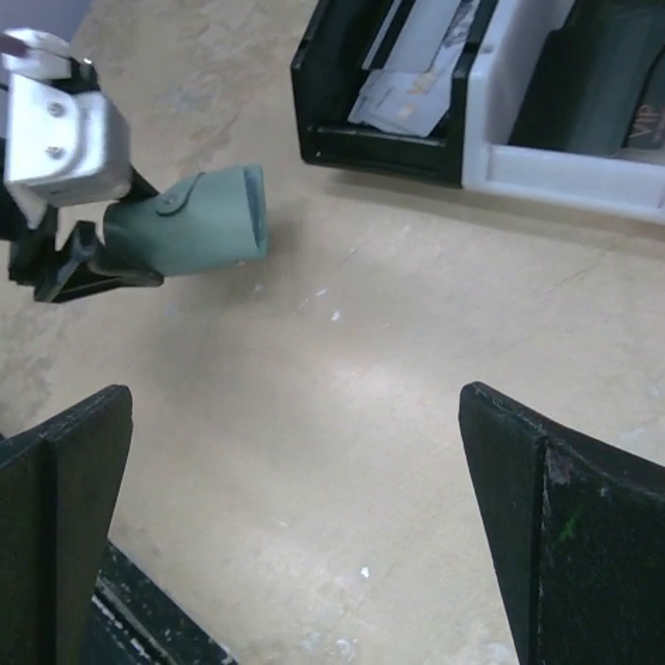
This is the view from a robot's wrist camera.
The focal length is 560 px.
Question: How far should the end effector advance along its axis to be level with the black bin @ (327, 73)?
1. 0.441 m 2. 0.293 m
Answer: 2

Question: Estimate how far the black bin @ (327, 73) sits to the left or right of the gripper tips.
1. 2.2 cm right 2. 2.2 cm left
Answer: 1

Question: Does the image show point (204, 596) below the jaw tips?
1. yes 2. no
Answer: 1

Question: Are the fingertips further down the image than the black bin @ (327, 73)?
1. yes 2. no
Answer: 1

